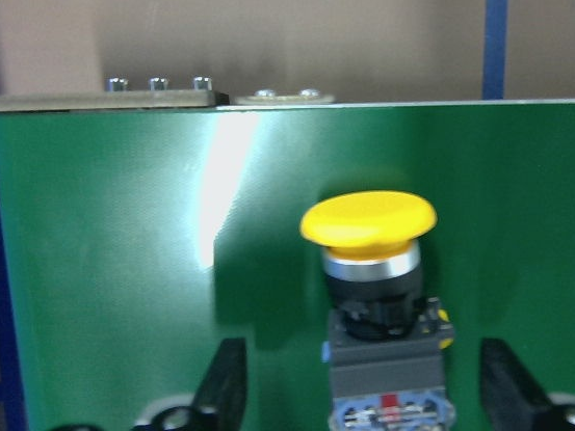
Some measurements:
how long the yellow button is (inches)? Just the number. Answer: 1.7
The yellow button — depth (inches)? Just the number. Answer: 5.8
